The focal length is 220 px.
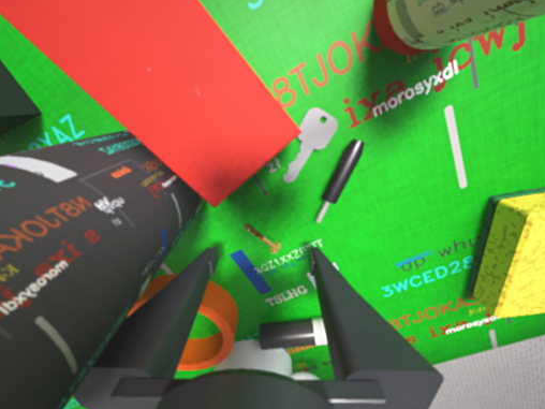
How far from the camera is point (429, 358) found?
0.231 m

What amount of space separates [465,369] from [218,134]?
2.047 meters

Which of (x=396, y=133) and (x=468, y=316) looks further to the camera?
(x=468, y=316)

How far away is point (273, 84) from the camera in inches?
4.83

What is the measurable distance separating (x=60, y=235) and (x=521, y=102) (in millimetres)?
217

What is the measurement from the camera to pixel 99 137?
3.71 inches

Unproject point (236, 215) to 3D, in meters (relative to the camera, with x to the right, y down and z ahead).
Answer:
(-0.026, 0.008, 0.159)

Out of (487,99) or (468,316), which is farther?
(468,316)

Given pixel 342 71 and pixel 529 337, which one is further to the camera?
pixel 529 337

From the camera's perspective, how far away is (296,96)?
0.125 metres

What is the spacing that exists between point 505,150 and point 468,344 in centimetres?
19.9

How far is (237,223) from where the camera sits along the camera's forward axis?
0.162 meters

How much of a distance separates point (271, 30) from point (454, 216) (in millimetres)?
170

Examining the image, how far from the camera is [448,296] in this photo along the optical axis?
192mm

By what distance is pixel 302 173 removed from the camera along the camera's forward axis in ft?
0.475

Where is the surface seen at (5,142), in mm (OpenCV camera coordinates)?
(-167, -39, 138)

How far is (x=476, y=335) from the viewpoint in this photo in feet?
0.704
